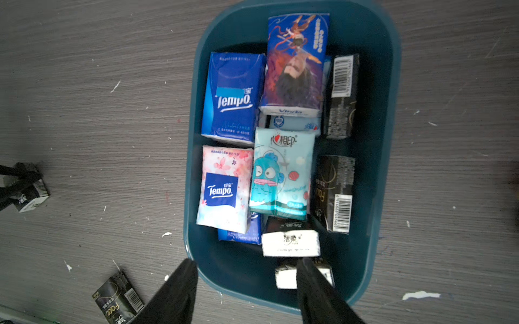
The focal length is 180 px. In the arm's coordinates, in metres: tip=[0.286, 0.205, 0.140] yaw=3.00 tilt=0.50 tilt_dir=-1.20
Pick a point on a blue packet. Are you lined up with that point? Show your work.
Blue packet: pixel (236, 70)
Where the gripper would land: (273, 218)
Offset right in the picture ≈ -0.032 m
Offset up in the picture ≈ 0.127 m
Picture right, in the arm's axes = (cos(yaw), sin(yaw)) = (cos(3.00), sin(3.00)) = (-0.990, 0.141)
Picture up, in the arm's axes = (-sin(yaw), cos(yaw)) = (-0.141, -0.990)
Move = offset right · picture right + offset up · picture up = -0.032 · (-0.990, 0.141) + 0.127 · (-0.141, -0.990) = (0.014, -0.130) m
New position = tip + move = (0.286, 0.205) + (0.014, -0.130) = (0.300, 0.075) m
Distance to move = √(0.014² + (-0.130)²) = 0.131 m
Lined up (within 0.02 m)? 0.131 ≥ 0.02, so no
